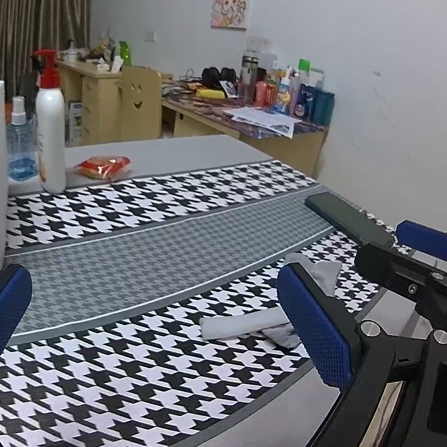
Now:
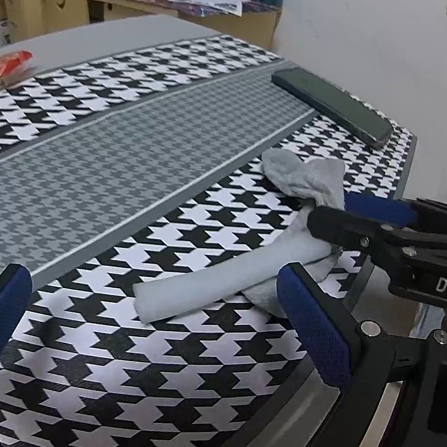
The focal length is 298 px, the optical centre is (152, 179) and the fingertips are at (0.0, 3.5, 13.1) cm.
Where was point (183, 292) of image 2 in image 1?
[228, 325]
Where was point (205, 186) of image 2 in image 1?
[247, 272]
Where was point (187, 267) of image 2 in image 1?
[230, 314]
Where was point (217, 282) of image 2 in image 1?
[247, 322]
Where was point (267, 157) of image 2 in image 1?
[289, 258]
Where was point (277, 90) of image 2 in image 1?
[307, 211]
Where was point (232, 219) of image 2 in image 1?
[260, 293]
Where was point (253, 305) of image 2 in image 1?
[266, 339]
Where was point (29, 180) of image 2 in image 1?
[135, 253]
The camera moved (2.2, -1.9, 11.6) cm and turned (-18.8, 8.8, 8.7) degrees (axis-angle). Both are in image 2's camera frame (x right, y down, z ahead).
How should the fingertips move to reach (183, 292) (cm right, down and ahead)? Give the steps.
Match in image 1: (228, 325)
Lens distortion: too large to triangulate
Depth ≈ 12.8 cm
Right of the camera ≈ 1.4 cm
Down from the camera ≈ 5.2 cm
Offset = (right, down, depth) − fingertips = (1.4, 5.2, 12.8) − (0.0, 3.5, 13.1) = (1.4, 1.7, -0.3) cm
Between the fingers? maybe
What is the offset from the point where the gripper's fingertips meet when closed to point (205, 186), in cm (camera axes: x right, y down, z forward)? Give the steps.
Match in image 1: (247, 272)
Lens distortion: too large to triangulate
Depth ≈ 18.9 cm
Right of the camera = (x − centre x) × depth / focal length = (205 − 152) × 18.9 / 298 = 3.4 cm
Down from the camera = (y − centre y) × depth / focal length = (186 − 179) × 18.9 / 298 = 0.4 cm
Offset = (right, down, depth) − fingertips = (3.4, 0.4, 18.9) − (0.0, 3.5, 13.1) = (3.4, -3.1, 5.8) cm
Between the fingers? no
